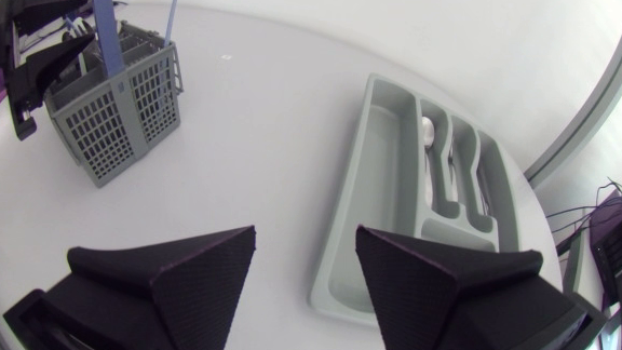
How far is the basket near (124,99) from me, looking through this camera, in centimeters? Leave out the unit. 18.0
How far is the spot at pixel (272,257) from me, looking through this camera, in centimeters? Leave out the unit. 22.3
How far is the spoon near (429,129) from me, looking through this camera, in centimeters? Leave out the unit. 37.8
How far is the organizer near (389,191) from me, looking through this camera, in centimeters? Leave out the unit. 30.3
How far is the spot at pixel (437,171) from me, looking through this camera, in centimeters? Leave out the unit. 33.5
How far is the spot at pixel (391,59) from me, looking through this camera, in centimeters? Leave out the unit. 59.6
